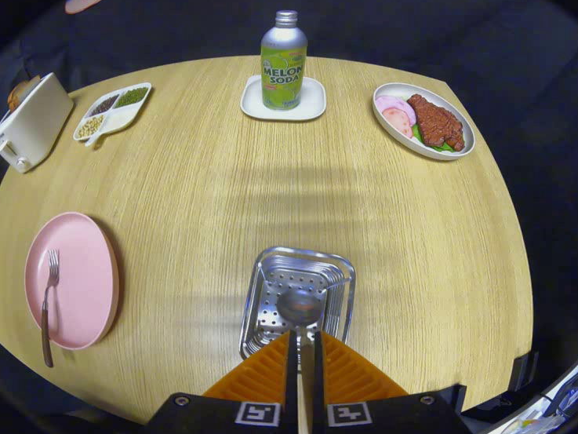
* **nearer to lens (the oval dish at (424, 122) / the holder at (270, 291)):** holder
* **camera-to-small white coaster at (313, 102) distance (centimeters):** 39.0
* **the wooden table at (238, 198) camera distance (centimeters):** 31.5
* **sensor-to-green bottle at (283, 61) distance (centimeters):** 28.0
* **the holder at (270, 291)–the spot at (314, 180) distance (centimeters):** 16.7
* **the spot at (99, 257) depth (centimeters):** 26.5
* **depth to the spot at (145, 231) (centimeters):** 29.7
